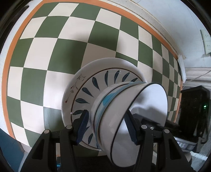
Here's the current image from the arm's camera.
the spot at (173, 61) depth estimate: 323 mm
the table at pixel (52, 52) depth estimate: 141 mm
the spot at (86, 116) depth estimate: 102 mm
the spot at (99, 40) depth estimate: 177 mm
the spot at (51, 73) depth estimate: 145 mm
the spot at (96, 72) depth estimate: 136 mm
